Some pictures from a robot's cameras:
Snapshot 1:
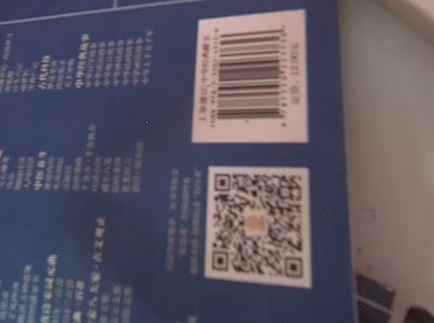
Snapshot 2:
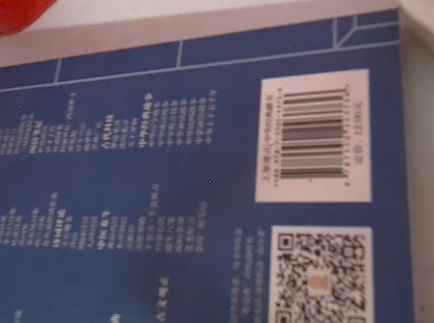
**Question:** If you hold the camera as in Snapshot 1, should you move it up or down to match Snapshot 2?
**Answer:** up

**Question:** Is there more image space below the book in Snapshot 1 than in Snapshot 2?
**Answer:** yes

